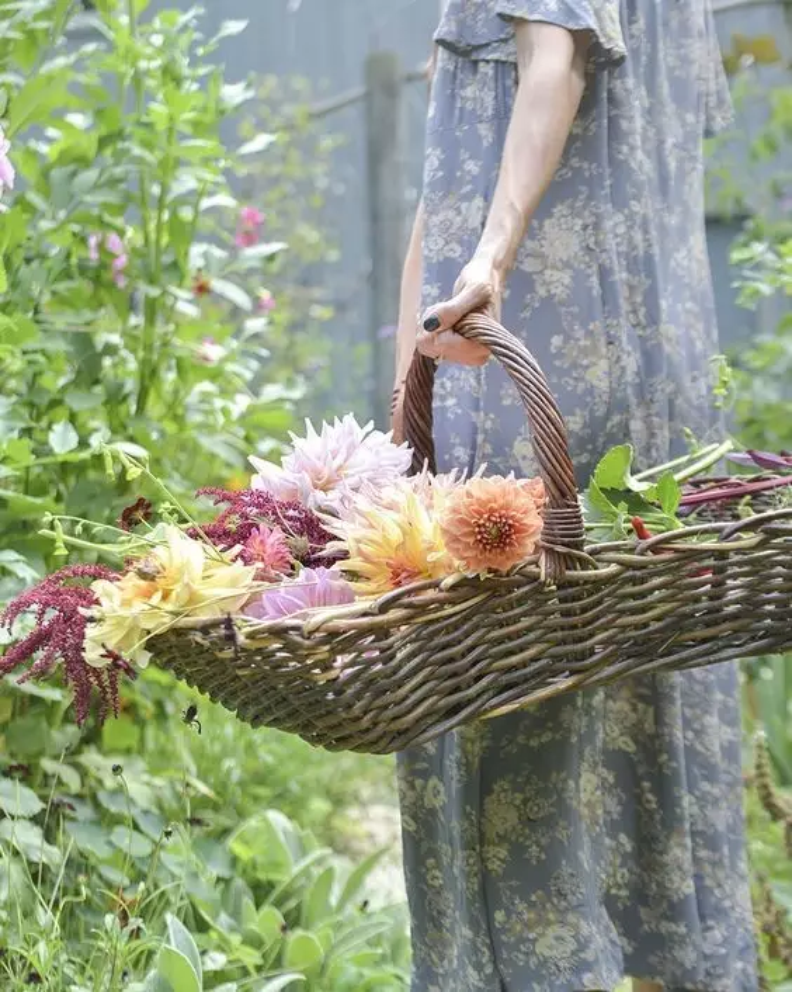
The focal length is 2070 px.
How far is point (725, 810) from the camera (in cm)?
247.5
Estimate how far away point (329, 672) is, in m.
1.79
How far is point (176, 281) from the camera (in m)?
2.71
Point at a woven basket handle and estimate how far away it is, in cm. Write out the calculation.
Position in the image: (539, 423)
Edges: (455, 328), (582, 547)
Span in pixels = √((582 − 455)² + (547 − 328)²) = 253 px
True span ≈ 22.4 cm
Distance from the camera = focal length × true span / span in pixels = 2070 × 22.4 / 253 = 183.3 cm
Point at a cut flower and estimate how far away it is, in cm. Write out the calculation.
Position in the image: (163, 596)
Edges: (86, 638), (238, 561)
Span in pixels = √((238 − 86)² + (638 − 561)²) = 170 px
True span ≈ 14.9 cm
Distance from the camera = focal length × true span / span in pixels = 2070 × 14.9 / 170 = 181.4 cm
